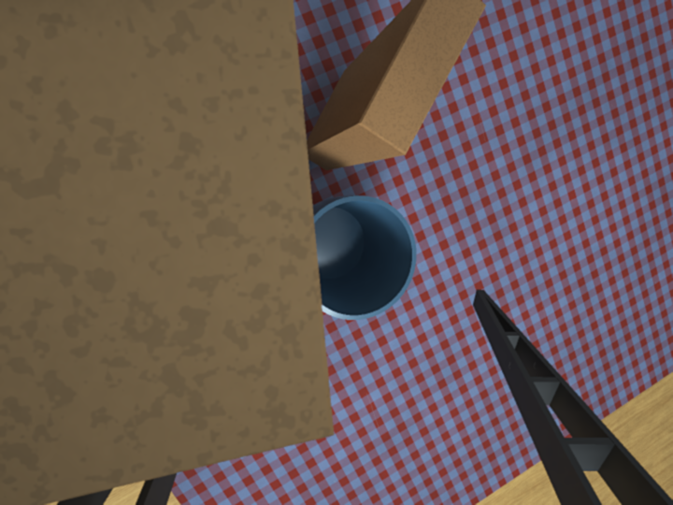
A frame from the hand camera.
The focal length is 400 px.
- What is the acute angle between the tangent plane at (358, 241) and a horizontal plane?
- 0 degrees.
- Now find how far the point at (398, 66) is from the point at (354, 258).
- 183 millimeters.
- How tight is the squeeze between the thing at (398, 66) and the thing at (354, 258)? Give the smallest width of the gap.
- 18 millimeters.
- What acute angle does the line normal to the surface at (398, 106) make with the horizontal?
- 90 degrees.
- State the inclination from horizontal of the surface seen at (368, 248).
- 78 degrees.
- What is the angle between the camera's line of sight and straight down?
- 17 degrees.
